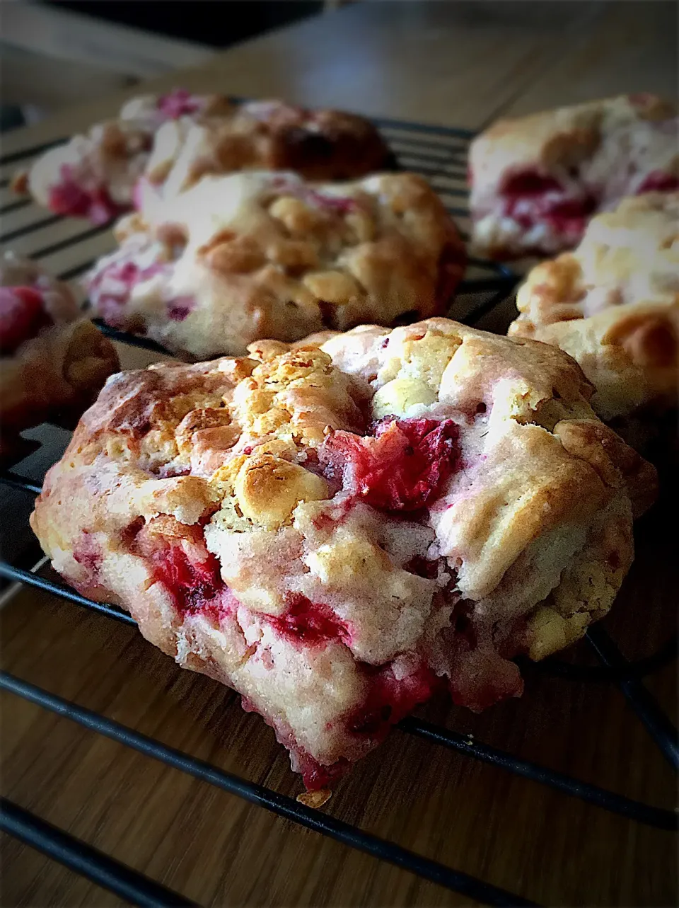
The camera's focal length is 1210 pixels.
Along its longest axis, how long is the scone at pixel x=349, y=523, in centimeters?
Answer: 7.9
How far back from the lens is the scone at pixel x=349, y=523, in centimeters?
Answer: 15.1
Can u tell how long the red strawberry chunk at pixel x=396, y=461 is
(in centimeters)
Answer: 1.7
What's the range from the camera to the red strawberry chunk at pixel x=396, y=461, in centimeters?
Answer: 15.7
